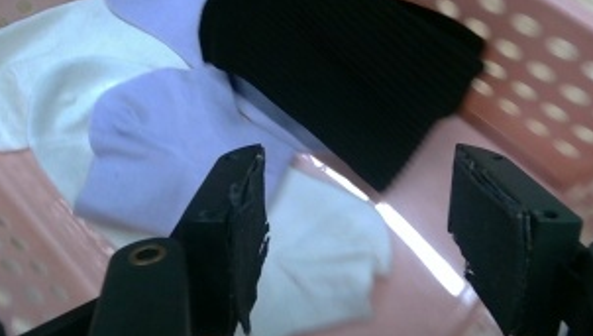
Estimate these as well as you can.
the camera and pixel (397, 77) more than 100 millimeters apart?
[A] No
[B] Yes
Answer: [B]
What's the z-distance of pixel (3, 225) from the camera?
[A] 737 millimeters
[B] 477 millimeters
[C] 200 millimeters
[D] 309 millimeters
Answer: [C]
Is pixel (103, 63) less than 400 millimeters away from where the picture was taken?
[A] No
[B] Yes
Answer: [B]
In this picture, how far from the camera is the black sock at (338, 35)?
[A] 832 millimeters
[B] 177 millimeters
[C] 384 millimeters
[D] 82 millimeters
Answer: [B]
Need depth of pixel (429, 215) from the camera.
[A] 94 millimeters
[B] 45 millimeters
[C] 416 millimeters
[D] 198 millimeters
Answer: [D]
Estimate how far from the lens pixel (401, 46) is.
[A] 78 millimeters
[B] 37 millimeters
[C] 165 millimeters
[D] 348 millimeters
Answer: [C]
